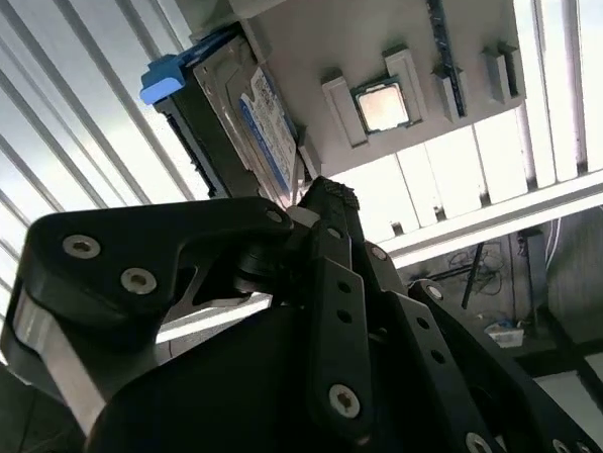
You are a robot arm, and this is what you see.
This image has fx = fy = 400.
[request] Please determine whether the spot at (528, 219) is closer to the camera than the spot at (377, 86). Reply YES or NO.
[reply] NO
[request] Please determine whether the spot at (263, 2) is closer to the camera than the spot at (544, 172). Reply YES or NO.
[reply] YES
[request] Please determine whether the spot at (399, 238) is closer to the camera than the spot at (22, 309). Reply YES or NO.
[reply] NO
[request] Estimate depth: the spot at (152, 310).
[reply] 6.9 cm
